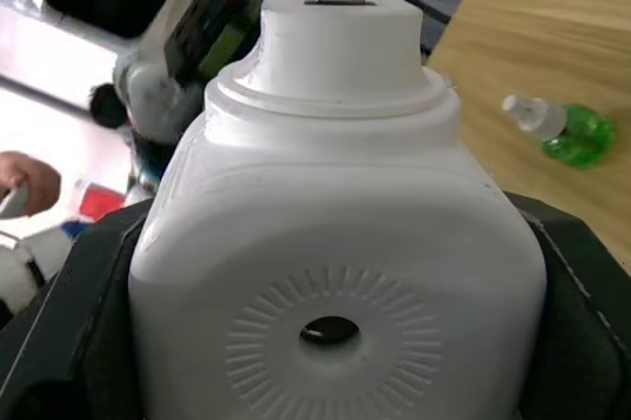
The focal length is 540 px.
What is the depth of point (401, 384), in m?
0.074
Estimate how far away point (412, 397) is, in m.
0.075
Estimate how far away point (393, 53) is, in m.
0.069
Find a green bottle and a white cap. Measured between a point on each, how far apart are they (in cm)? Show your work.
Green bottle: pixel (577, 137), depth: about 38.2 cm
White cap: pixel (540, 119), depth: about 38.2 cm
Difference across the image: about 3.0 cm
Depth difference = 38.2 - 38.2 = 0.0 cm
Straight-line distance = sqrt(difference across the image^2 + depth difference^2) = sqrt(3.0^2 + 0.0^2) = 3.0 cm
